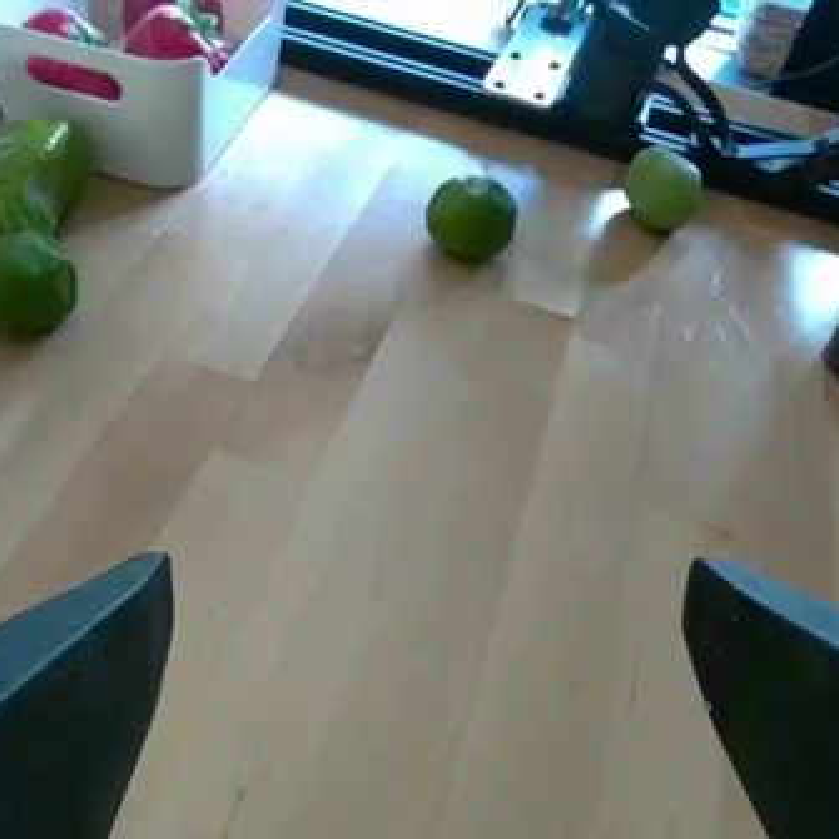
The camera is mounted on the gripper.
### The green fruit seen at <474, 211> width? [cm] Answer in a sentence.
The green fruit seen at <474, 211> is roughly 5.2 cm across.

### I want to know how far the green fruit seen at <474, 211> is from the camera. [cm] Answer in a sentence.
Seen from the camera, the green fruit seen at <474, 211> lies at a depth of 45.6 cm.

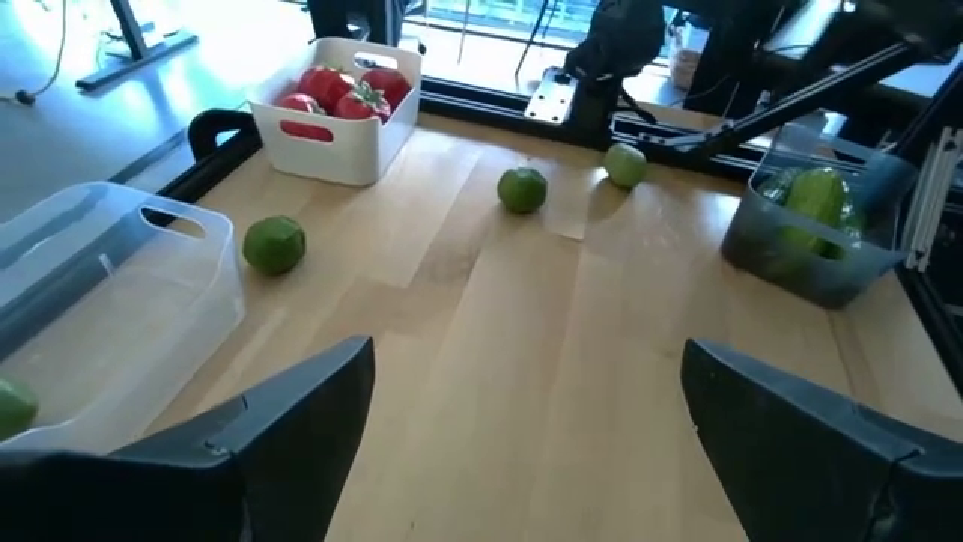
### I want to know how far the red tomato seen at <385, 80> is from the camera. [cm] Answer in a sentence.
Seen from the camera, the red tomato seen at <385, 80> lies at a depth of 58.6 cm.

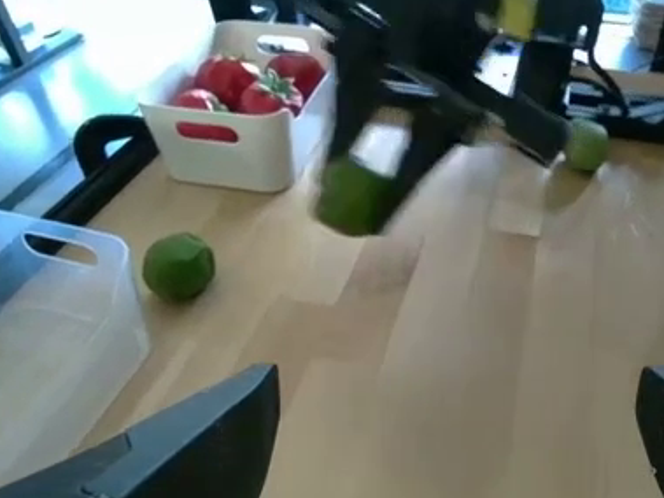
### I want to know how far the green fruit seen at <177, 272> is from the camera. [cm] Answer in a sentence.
Seen from the camera, the green fruit seen at <177, 272> lies at a depth of 41.6 cm.

